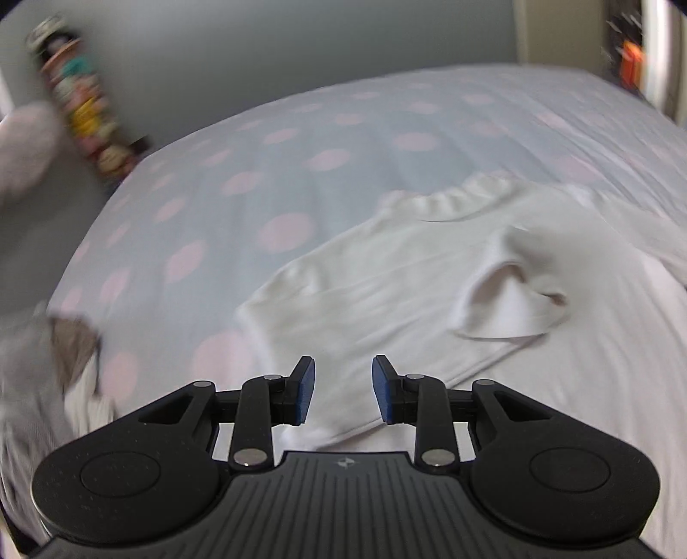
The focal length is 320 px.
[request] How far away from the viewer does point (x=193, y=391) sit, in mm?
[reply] 89 mm.
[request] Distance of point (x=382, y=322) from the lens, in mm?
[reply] 277 mm.
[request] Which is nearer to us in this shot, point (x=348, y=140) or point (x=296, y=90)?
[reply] Point (x=348, y=140).
